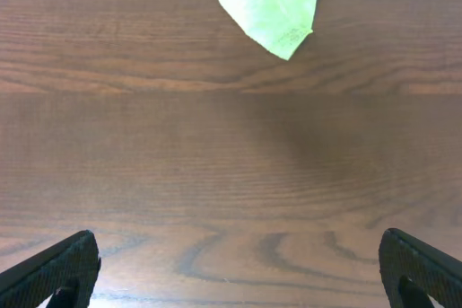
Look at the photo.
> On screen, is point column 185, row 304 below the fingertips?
Yes.
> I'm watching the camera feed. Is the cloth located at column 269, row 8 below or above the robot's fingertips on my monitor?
In the camera image, the cloth located at column 269, row 8 is above the robot's fingertips.
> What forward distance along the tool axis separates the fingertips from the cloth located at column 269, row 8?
Along the tool axis, the cloth located at column 269, row 8 sits beyond the tool tip by 37.5 centimeters.
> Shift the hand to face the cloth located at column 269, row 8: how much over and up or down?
To point right at the cloth located at column 269, row 8, I need to shift 4.7 centimeters to the right and 7.7 centimeters up.
